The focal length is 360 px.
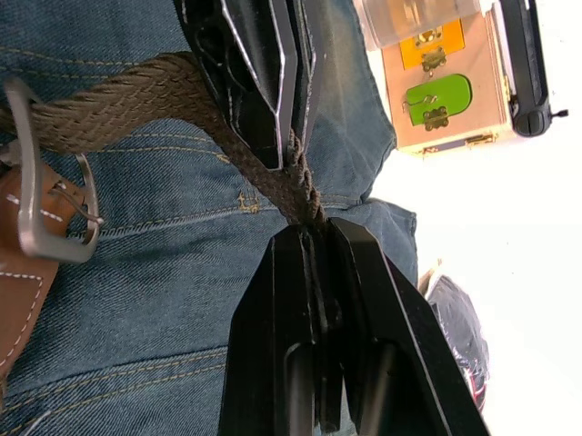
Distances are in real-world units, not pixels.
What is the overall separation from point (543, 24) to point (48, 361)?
0.657 meters

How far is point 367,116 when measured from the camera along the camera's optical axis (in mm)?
410

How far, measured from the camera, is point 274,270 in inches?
2.72

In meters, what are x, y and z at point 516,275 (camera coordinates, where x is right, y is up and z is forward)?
(0.344, -0.091, 0.540)

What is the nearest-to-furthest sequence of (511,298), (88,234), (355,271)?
(355,271)
(88,234)
(511,298)

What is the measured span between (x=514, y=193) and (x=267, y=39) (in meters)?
0.574

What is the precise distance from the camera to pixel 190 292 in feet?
0.596

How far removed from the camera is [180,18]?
73 millimetres

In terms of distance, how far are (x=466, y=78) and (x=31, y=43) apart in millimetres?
452

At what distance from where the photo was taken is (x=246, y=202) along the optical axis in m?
0.226

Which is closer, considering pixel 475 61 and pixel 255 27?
pixel 255 27

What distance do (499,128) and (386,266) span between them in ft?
1.492

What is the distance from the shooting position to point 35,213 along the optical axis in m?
0.090

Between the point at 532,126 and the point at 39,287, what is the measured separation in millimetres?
518

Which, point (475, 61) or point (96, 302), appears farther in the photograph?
point (475, 61)

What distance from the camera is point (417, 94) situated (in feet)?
1.545

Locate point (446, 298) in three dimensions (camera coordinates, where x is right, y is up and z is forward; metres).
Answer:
(0.213, -0.113, 0.488)

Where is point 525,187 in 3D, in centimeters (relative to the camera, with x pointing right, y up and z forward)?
(34.8, 4.1, 52.7)

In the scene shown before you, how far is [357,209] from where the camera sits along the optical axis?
0.324 m

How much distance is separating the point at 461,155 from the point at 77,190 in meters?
0.572

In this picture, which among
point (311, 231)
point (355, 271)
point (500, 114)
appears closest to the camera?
point (355, 271)

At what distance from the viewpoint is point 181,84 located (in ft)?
0.290
